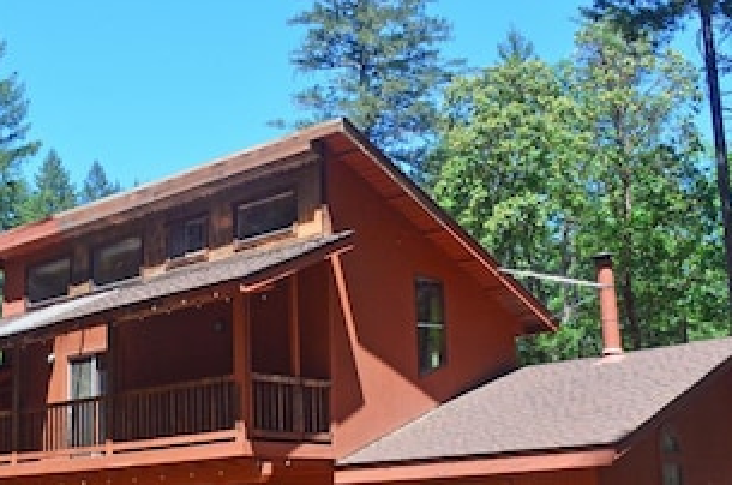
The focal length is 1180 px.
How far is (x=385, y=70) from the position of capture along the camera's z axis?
141 feet

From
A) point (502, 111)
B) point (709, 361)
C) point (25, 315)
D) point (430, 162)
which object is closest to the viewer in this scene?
point (709, 361)

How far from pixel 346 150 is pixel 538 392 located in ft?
15.1

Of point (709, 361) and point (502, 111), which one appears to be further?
point (502, 111)

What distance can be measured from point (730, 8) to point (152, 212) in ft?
49.6

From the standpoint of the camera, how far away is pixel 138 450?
16.9 m

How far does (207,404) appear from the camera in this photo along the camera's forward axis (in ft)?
54.8

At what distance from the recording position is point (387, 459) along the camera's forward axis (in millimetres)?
16286

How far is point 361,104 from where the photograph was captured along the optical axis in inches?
1651

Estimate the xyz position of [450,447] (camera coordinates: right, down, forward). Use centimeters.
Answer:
(111, 275, 1596)

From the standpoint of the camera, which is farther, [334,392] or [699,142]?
[699,142]

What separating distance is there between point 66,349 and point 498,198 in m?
16.2

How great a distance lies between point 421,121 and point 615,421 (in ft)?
93.0

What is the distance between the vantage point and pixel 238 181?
18854mm

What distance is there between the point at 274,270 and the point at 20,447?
6.93 metres

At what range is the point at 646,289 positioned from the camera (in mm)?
33478

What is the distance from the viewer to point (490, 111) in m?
33.7

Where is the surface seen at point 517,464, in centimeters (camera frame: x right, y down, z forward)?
(185, 275, 1487)

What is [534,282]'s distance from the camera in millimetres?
37883

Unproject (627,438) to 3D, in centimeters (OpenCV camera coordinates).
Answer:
(304, 230, 1424)

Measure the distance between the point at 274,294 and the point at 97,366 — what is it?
432cm

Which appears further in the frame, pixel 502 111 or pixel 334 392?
pixel 502 111

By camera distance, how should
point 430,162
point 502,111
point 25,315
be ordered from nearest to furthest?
1. point 25,315
2. point 502,111
3. point 430,162
